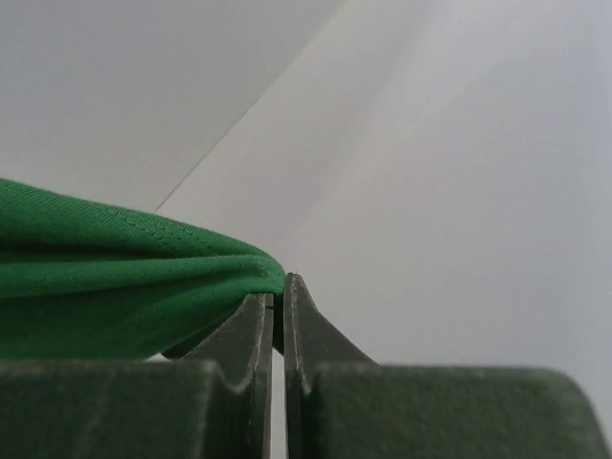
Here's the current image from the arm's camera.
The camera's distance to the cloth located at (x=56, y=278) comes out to 13.3 cm.
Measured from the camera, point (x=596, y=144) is 29.6 cm away.
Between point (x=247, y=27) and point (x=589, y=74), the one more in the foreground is point (x=589, y=74).
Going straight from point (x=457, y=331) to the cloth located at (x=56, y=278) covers 27.3 cm.
